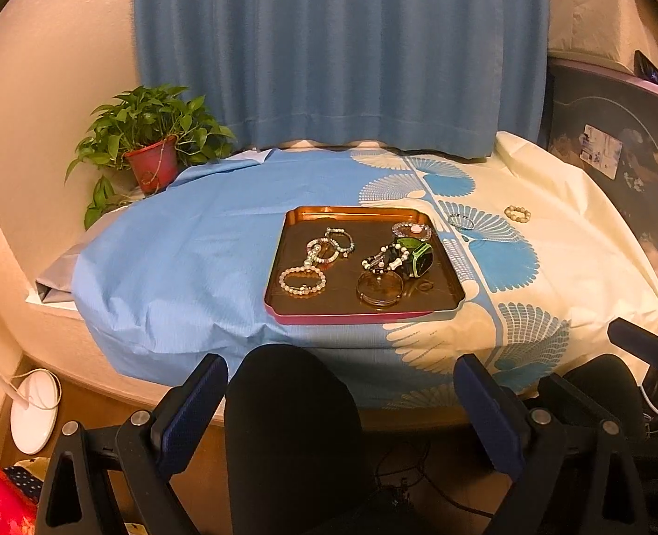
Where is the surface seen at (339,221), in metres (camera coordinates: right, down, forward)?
(0.019, -0.083, 0.508)

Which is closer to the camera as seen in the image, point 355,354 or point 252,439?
point 252,439

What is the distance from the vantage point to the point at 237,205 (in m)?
0.568

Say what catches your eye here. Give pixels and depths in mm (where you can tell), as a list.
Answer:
- dark storage bin (632, 155)
- potted plant (149, 145): 564 mm
- green watch (418, 257): 363 mm
- bangle (380, 288)
- blue curtain (343, 52): 621 mm
- copper tray (296, 220): 511 mm

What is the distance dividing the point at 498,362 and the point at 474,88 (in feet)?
2.291

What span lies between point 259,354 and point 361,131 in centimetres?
74.1

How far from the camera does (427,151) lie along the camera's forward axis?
82.0cm

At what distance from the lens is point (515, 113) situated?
66.9cm

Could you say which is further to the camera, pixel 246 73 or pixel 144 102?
pixel 246 73

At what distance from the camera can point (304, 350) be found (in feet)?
1.041

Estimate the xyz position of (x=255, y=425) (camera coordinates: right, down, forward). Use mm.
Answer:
(-66, 138, 219)

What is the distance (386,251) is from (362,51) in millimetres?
633

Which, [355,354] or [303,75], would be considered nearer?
[355,354]

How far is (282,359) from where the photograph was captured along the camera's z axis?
0.927 feet

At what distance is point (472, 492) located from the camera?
1.646ft

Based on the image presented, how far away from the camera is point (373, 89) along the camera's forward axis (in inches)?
28.22

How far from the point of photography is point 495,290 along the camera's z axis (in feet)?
1.172

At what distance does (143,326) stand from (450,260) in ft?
1.440
